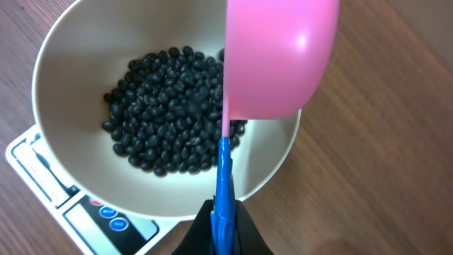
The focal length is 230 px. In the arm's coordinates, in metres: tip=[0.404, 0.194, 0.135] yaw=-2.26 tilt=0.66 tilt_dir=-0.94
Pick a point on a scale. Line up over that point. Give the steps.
Scale: at (106, 232)
Spot straight below the gripper: (203, 195)
Gap right in the image ≈ -0.078 m
Gap up in the image ≈ -0.034 m
Image right, in the arm's axes = (cos(yaw), sin(yaw)) = (cos(-2.26), sin(-2.26)) = (-0.636, -0.772)
Image up, in the arm's axes = (-sin(yaw), cos(yaw)) = (0.772, -0.636)
Move = gap right × image right + gap up × image up = -0.078 × (-0.636, -0.772) + (-0.034) × (0.772, -0.636) = (0.023, 0.082) m
Goal = tip + move = (0.404, 0.194) + (0.023, 0.082) = (0.427, 0.276) m
Distance to move = √(0.023² + 0.082²) = 0.085 m
Lined up to begin with (within 0.02 m)? 0.085 ≥ 0.02, so no
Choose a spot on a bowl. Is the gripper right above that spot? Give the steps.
Bowl: at (106, 31)
Spot straight below the gripper: (203, 195)
Gap right in the image ≈ -0.077 m
Gap up in the image ≈ 0.118 m
Image right, in the arm's axes = (cos(yaw), sin(yaw)) = (cos(-2.26), sin(-2.26)) = (-0.636, -0.772)
Image up, in the arm's axes = (-sin(yaw), cos(yaw)) = (0.772, -0.636)
Move = gap right × image right + gap up × image up = -0.077 × (-0.636, -0.772) + 0.118 × (0.772, -0.636) = (0.140, -0.016) m
Goal = tip + move = (0.404, 0.194) + (0.140, -0.016) = (0.544, 0.178) m
Distance to move = √(0.140² + (-0.016)²) = 0.141 m
Lined up (within 0.02 m)? 0.141 ≥ 0.02, so no
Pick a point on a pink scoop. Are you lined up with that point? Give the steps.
Pink scoop: at (280, 31)
Spot straight below the gripper: (203, 195)
Gap right in the image ≈ 0.015 m
Gap up in the image ≈ 0.065 m
Image right, in the arm's axes = (cos(yaw), sin(yaw)) = (cos(-2.26), sin(-2.26)) = (-0.636, -0.772)
Image up, in the arm's axes = (-sin(yaw), cos(yaw)) = (0.772, -0.636)
Move = gap right × image right + gap up × image up = 0.015 × (-0.636, -0.772) + 0.065 × (0.772, -0.636) = (0.041, -0.053) m
Goal = tip + move = (0.404, 0.194) + (0.041, -0.053) = (0.445, 0.141) m
Distance to move = √(0.041² + (-0.053)²) = 0.067 m
Lined up (within 0.02 m)? 0.067 ≥ 0.02, so no
